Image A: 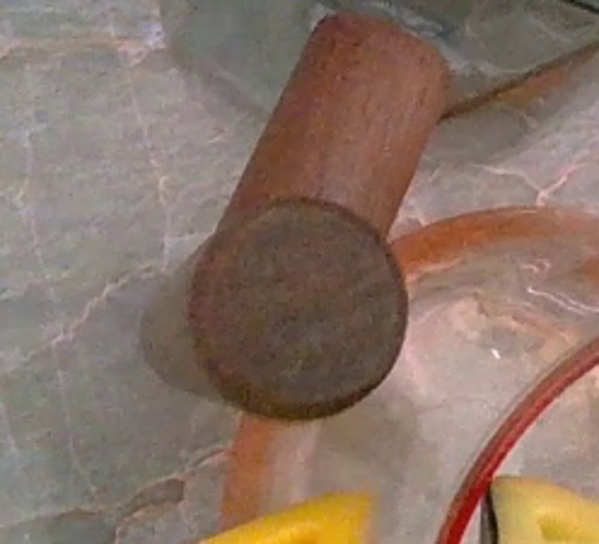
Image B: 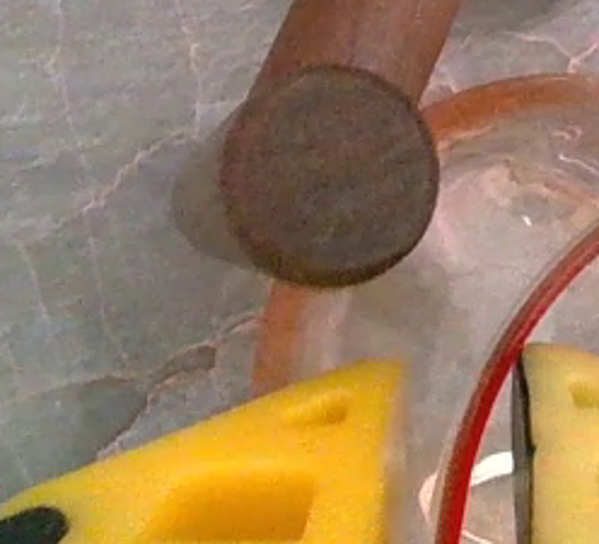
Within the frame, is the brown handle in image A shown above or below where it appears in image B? below
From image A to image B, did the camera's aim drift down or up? down
